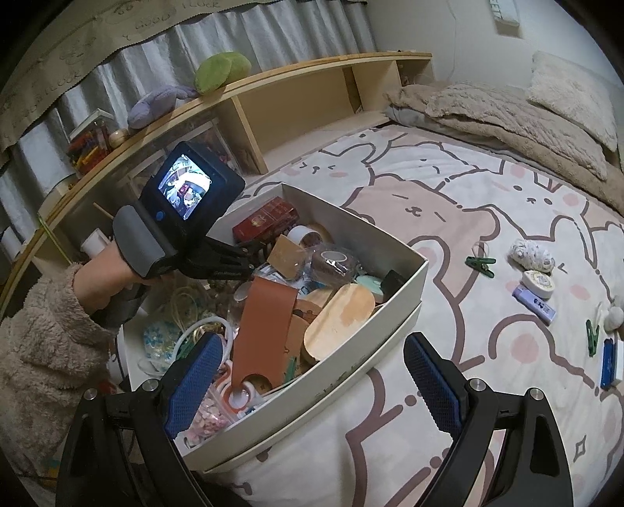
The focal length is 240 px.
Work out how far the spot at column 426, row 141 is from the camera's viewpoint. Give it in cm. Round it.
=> About 61 centimetres
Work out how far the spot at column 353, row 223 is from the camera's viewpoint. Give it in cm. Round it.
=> About 28 centimetres
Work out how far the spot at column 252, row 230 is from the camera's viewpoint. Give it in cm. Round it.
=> About 33 centimetres
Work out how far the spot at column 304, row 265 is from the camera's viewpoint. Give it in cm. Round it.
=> About 29 centimetres
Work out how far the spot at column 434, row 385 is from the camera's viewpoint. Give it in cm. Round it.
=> About 8 centimetres
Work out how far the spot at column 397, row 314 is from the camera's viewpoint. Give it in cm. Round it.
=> About 21 centimetres
